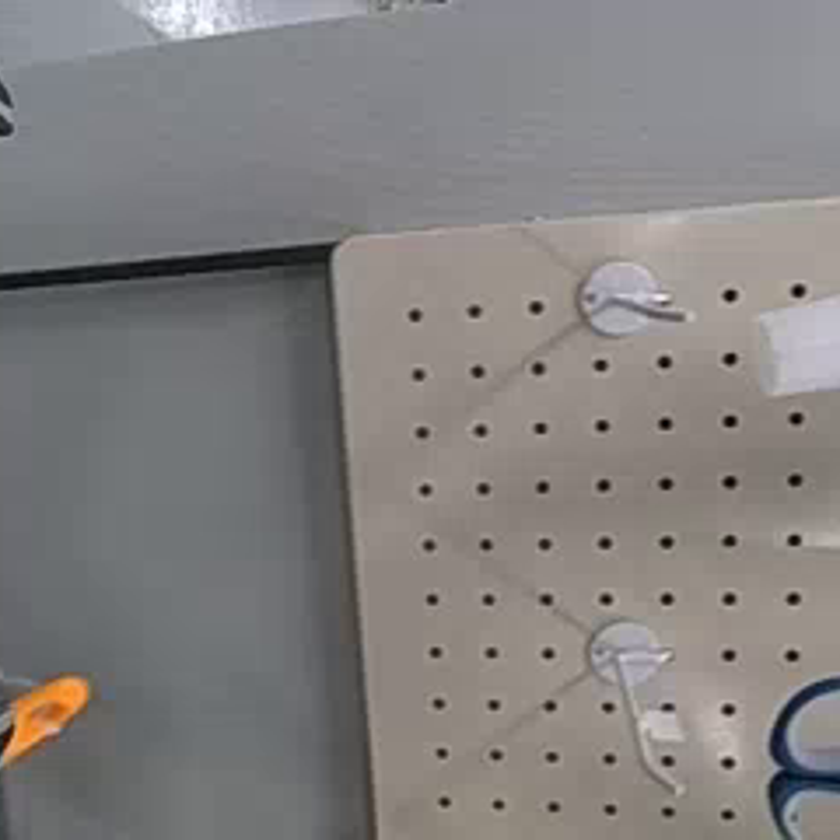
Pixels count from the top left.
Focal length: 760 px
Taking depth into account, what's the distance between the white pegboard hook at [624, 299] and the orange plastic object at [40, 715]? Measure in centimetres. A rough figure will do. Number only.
30
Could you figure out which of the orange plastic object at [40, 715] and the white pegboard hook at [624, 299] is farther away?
white pegboard hook
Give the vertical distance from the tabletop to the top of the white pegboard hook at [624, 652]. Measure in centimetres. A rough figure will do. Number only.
3
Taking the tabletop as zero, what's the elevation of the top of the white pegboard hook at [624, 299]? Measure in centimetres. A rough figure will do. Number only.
3
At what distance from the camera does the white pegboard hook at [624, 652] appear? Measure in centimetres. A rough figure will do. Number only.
37
